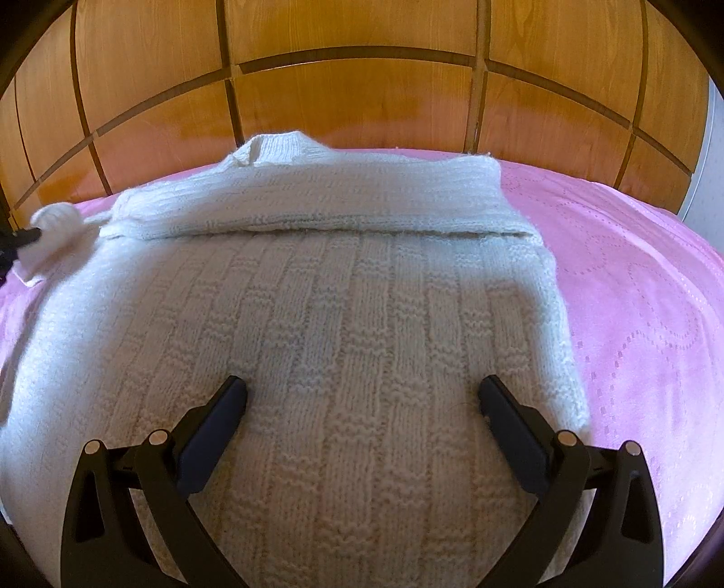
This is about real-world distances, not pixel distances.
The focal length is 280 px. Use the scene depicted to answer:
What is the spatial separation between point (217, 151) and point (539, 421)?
1.772ft

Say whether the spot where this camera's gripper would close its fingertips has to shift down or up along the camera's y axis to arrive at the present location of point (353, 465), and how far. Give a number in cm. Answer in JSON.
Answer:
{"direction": "down", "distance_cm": 3.0}

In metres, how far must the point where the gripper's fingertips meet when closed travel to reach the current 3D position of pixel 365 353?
0.012

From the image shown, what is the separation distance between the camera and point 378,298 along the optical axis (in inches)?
5.91

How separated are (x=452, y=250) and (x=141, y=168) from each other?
589 mm

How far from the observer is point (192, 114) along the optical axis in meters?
0.336

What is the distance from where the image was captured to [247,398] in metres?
0.110

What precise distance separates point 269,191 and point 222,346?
0.145 meters

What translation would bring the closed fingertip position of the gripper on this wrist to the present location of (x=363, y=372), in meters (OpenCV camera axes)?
(0.000, -0.004, -0.005)

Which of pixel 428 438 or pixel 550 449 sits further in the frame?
pixel 428 438

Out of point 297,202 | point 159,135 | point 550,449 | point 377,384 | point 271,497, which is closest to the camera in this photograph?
point 550,449

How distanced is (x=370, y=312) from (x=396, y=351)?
25mm

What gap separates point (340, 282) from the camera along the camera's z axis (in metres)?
0.154

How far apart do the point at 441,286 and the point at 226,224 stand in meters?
0.155

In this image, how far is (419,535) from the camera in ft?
0.255

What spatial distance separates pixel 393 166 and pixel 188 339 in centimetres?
21.7

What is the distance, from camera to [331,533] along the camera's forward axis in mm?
78

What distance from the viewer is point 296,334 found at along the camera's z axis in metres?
0.132

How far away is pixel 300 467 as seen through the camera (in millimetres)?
96

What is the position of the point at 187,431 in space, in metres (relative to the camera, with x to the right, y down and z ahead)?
(-0.056, 0.043, 0.071)

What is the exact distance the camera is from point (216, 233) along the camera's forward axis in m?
0.185

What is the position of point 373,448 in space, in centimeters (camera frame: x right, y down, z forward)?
(0.6, 6.0, 10.3)

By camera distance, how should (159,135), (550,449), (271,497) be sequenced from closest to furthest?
1. (550,449)
2. (271,497)
3. (159,135)

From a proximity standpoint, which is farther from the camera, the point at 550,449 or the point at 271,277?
the point at 271,277

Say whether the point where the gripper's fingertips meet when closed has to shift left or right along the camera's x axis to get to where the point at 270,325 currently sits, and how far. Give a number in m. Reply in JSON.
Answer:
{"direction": "left", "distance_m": 0.045}

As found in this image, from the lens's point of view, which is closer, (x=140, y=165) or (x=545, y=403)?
(x=545, y=403)

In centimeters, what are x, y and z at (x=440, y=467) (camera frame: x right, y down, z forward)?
(3.3, 6.9, 9.7)
